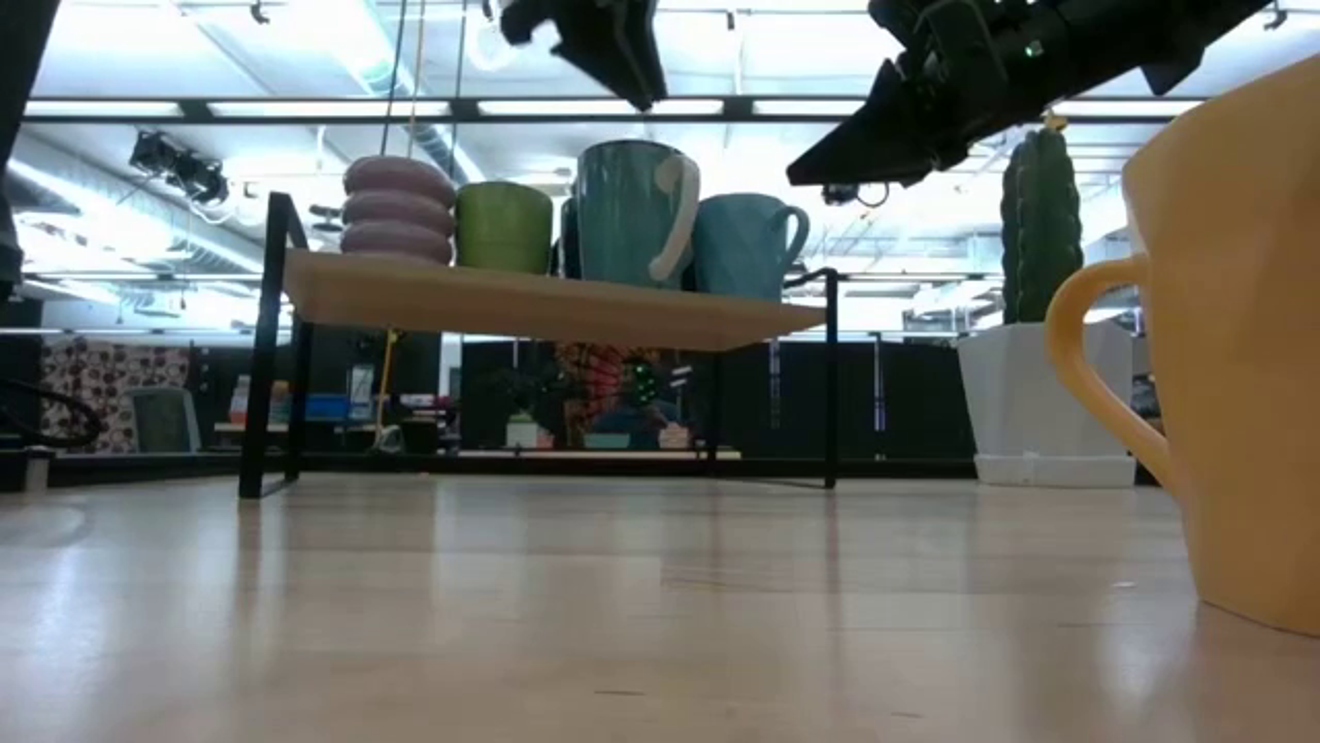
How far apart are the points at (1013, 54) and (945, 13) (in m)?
0.081
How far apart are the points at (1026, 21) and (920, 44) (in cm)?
5.6
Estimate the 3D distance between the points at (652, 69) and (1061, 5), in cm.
27.2
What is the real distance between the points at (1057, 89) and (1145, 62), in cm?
6.3
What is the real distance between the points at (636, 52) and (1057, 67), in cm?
28.9
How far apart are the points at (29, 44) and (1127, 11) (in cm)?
62.3
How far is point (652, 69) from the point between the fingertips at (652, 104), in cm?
2.8
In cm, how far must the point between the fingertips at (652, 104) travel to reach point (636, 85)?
2.9
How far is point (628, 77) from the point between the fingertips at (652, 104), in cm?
3.5
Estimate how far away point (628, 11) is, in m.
0.504
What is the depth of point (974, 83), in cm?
29.9
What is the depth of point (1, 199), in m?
0.408
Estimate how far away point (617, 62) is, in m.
0.476
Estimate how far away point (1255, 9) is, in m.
0.353
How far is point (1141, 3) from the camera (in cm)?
34.1
